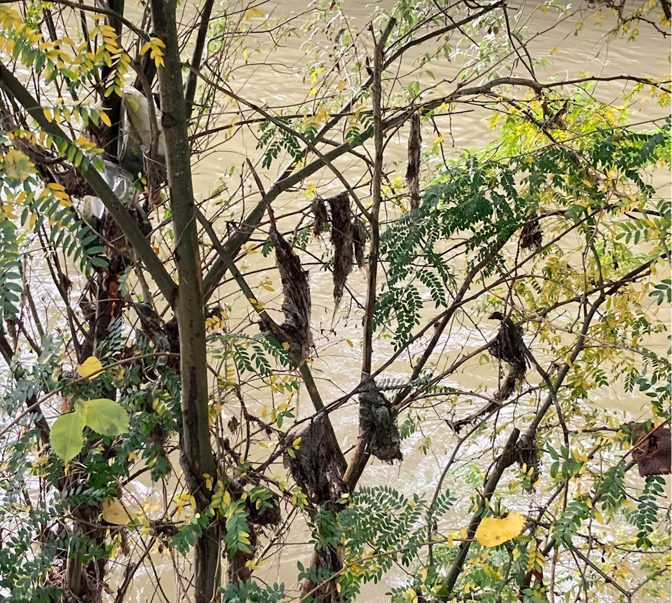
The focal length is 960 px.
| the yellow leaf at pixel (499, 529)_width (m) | 0.06 |
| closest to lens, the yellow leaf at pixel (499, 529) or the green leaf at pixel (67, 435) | green leaf |
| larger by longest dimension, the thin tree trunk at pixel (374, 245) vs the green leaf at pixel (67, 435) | thin tree trunk |
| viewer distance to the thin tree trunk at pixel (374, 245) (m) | 2.49 |
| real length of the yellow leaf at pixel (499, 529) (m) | 0.12 |
